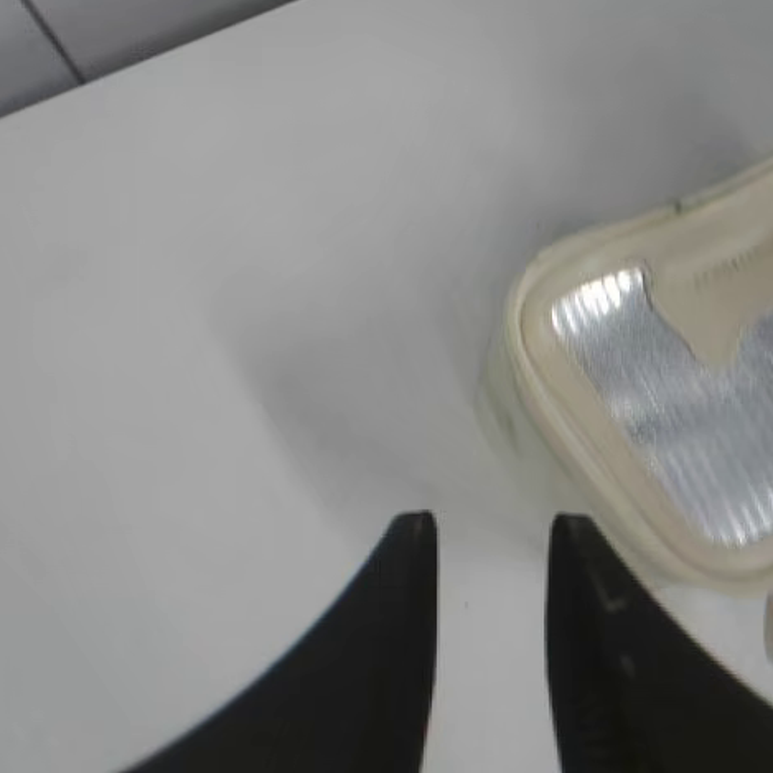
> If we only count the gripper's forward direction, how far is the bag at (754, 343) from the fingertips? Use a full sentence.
The along-axis distance from the fingertips to the bag at (754, 343) works out to 167 millimeters.
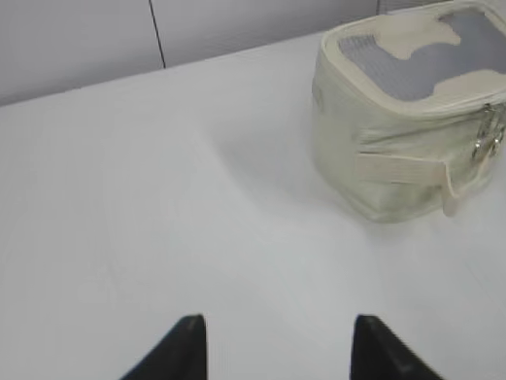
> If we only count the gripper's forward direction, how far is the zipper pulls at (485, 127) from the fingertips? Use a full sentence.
The along-axis distance from the fingertips to the zipper pulls at (485, 127) works out to 299 millimeters.
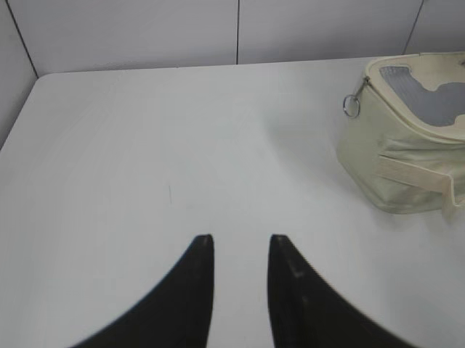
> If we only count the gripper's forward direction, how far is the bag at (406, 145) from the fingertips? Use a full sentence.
The along-axis distance from the fingertips to the bag at (406, 145) works out to 248 millimeters.
